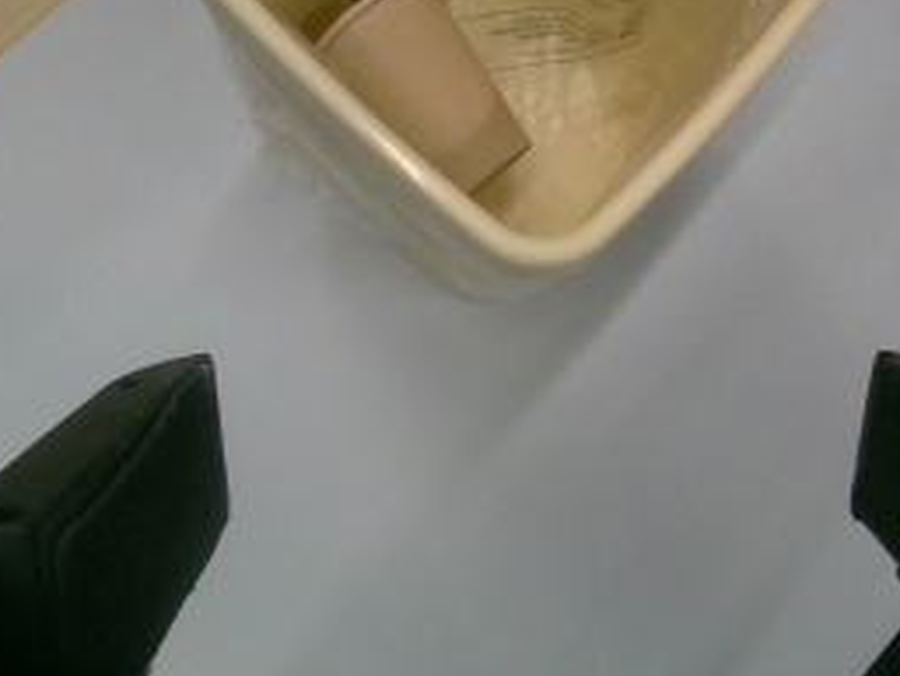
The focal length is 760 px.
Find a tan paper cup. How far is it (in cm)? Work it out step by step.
Location: (425, 78)
Opposite edges: (365, 3), (483, 180)
Size in pixels = √((483 - 365)² + (180 - 3)²) = 213 px
Physical size ≈ 8.1 cm
Depth = focal length · physical size / size in pixels = 760 · 8.1 / 213 = 28.9 cm
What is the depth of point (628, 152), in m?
0.363
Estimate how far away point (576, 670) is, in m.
0.350
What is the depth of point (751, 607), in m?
0.360
